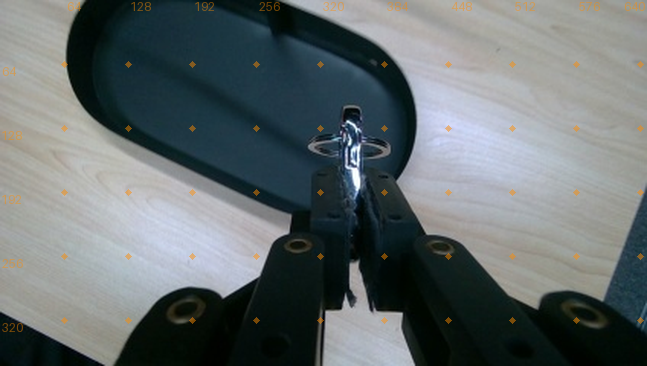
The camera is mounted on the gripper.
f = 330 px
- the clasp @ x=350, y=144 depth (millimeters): 95
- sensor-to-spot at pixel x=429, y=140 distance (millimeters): 284
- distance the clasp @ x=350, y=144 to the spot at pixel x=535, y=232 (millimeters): 252
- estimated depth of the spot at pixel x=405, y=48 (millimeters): 293
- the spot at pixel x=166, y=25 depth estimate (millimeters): 300
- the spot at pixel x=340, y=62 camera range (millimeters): 290
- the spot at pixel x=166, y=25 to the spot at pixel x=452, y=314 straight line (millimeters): 337
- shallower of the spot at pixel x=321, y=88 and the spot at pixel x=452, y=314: spot at pixel x=452, y=314
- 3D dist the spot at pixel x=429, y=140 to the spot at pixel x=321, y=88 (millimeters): 104
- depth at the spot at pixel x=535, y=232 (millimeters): 274
